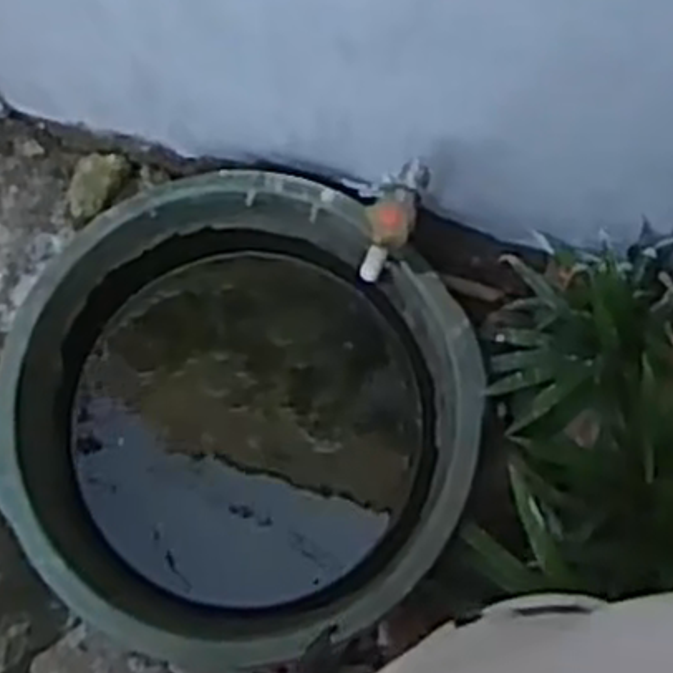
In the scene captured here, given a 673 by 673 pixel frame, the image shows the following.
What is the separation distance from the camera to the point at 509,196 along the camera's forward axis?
1.43 meters

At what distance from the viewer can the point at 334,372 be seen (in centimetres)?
157.4

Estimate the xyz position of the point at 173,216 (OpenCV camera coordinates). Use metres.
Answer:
(-0.206, -0.153, 1.491)

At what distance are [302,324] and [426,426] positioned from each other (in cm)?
21.5

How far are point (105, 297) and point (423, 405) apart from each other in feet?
1.40

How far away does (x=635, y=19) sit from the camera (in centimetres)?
94.8

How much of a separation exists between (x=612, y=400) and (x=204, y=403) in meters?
0.53

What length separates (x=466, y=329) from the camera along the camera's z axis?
4.564 ft

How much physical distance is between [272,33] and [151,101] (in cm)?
35.8

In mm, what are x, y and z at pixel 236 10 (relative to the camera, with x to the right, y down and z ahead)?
(-101, -326, 1163)

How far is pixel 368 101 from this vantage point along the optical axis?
125.4 centimetres

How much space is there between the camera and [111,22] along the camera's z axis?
1.32 m

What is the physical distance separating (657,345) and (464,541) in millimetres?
314

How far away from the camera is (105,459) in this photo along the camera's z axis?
1550 mm

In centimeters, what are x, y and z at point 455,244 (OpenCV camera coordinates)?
(16.1, -12.7, 161.4)

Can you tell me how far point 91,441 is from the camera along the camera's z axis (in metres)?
1.55

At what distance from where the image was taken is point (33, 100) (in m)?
1.60
